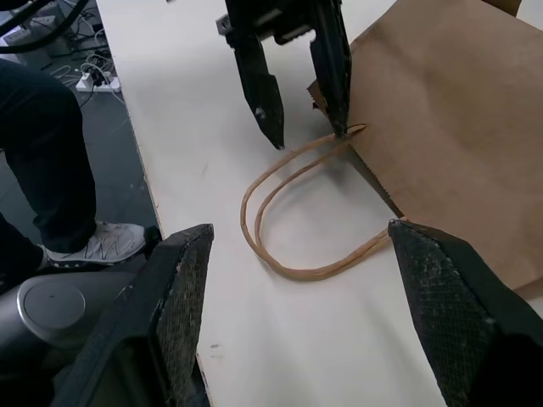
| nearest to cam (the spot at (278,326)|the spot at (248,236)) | The spot at (278,326) |
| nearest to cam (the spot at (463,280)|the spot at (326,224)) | The spot at (463,280) |
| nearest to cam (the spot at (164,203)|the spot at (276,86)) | The spot at (276,86) |
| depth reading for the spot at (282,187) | 0.241m |
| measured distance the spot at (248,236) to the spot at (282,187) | 0.047m |
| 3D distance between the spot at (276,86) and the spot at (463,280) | 0.175m |
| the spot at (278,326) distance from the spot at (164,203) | 0.125m |
